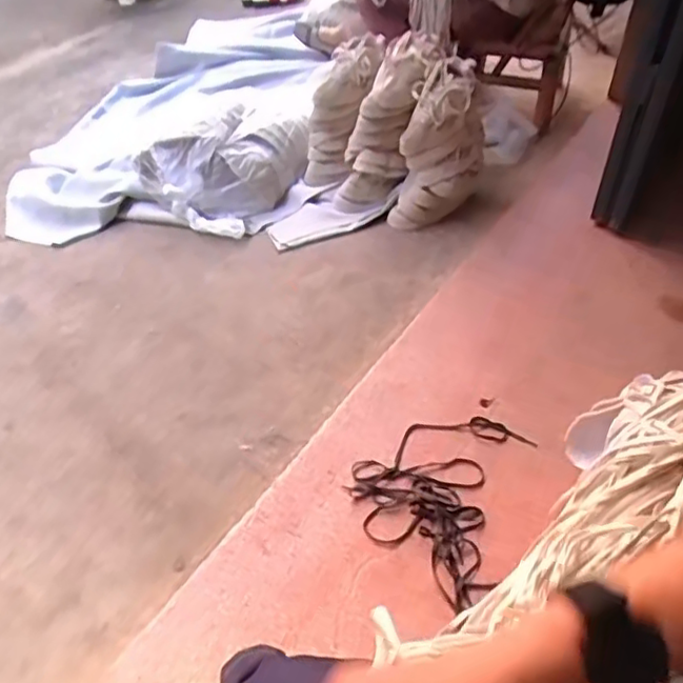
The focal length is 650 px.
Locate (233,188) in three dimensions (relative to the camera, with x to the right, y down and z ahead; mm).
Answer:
(-284, -400, 1711)

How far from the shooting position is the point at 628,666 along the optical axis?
29.4 cm

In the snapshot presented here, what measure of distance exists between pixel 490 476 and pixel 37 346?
983mm

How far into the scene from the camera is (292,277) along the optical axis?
154.1 centimetres

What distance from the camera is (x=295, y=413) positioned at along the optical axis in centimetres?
120.9

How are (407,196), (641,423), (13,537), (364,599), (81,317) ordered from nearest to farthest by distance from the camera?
1. (641,423)
2. (364,599)
3. (13,537)
4. (81,317)
5. (407,196)

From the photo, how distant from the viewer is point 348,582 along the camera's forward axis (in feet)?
3.070

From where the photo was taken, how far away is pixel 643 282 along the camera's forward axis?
1318 millimetres

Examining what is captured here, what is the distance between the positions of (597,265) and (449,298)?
0.315 meters

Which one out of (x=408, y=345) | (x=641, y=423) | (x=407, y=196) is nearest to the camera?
(x=641, y=423)

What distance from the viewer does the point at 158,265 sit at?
1594mm

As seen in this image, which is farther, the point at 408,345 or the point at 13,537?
the point at 408,345

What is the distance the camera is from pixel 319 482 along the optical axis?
1.062 m

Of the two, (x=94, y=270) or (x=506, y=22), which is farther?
(x=506, y=22)

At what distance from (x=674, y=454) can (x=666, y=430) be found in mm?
45

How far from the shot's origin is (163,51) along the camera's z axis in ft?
8.015

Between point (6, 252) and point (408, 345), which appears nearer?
point (408, 345)

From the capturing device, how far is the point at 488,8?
1925 millimetres

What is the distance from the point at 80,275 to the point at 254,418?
680mm

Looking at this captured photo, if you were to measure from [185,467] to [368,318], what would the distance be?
517mm

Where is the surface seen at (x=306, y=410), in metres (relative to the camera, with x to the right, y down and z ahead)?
(-0.064, 0.129, 1.210)

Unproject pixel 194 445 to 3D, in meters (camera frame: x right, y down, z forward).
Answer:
(-0.262, 0.185, 1.159)

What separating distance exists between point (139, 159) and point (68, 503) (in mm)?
1029
